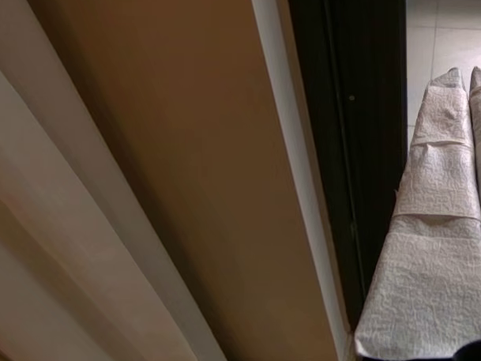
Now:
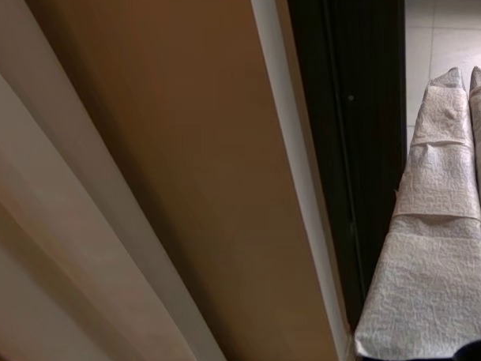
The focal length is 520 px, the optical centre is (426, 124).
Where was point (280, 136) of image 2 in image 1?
[281, 136]
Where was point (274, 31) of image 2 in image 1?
[275, 31]
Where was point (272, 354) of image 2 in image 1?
[272, 353]
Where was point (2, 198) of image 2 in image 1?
[3, 197]
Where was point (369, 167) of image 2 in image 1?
[370, 167]
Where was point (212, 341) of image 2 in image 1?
[212, 340]
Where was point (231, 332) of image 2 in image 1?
[231, 330]
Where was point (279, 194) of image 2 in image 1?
[279, 194]
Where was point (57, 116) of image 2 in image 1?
[57, 115]
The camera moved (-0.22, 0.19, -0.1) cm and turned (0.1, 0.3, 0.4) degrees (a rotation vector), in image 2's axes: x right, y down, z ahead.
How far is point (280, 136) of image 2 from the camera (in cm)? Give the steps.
Match in image 1: (281, 136)
Lens distortion: small
Without the rotation = (281, 136) rotated by (-0.1, -0.3, -0.4) degrees = (278, 138)
Parallax in x = 278 - 280 = -2 px, too small to triangulate
Estimated depth ≈ 54.3 cm
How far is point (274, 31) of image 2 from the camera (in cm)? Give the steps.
Match in image 1: (275, 31)
Lens distortion: small
Without the rotation = (275, 31) rotated by (-0.1, -0.3, -0.4) degrees = (271, 33)
Parallax in x = 271 - 274 = -3 px, too small to triangulate
Estimated depth ≈ 50.9 cm
